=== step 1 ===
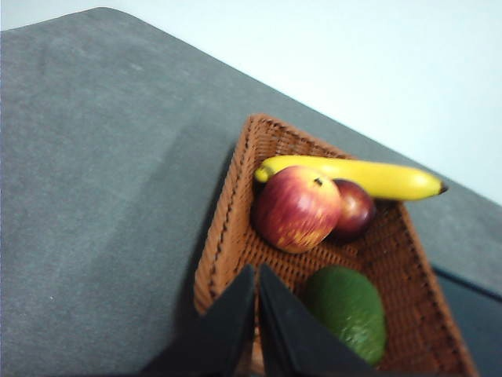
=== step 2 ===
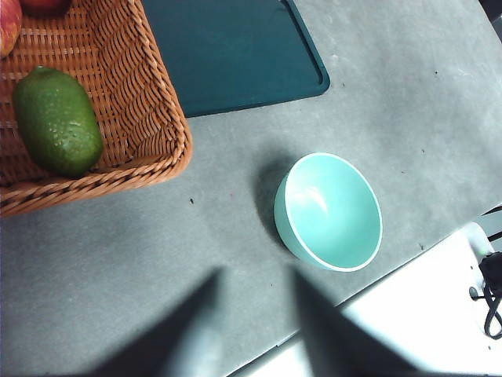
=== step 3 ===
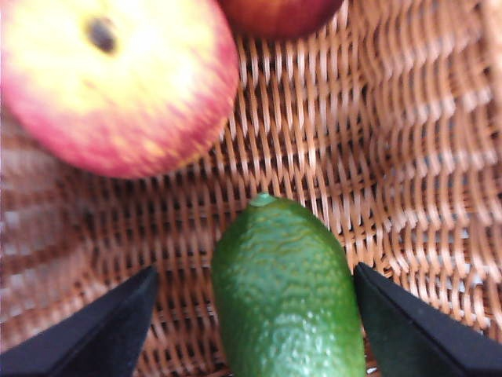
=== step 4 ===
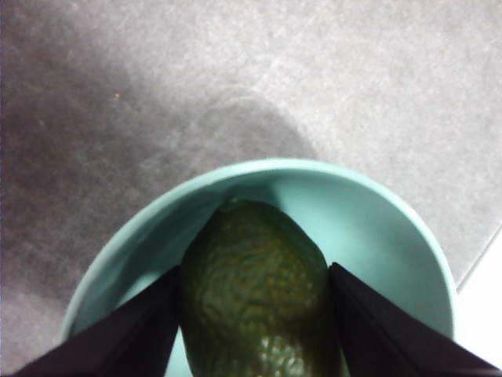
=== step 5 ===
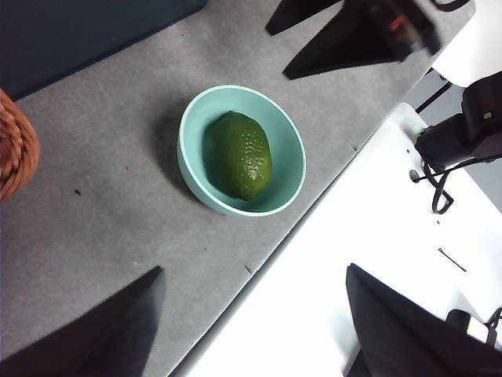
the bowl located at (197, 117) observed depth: 31.9 cm
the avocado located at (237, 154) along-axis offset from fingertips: 18.7 cm
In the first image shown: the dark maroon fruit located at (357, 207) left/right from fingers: right 9.3 cm
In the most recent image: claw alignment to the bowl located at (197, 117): left 5.5 cm and up 1.9 cm
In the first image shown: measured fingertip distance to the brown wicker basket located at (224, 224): 10.9 cm
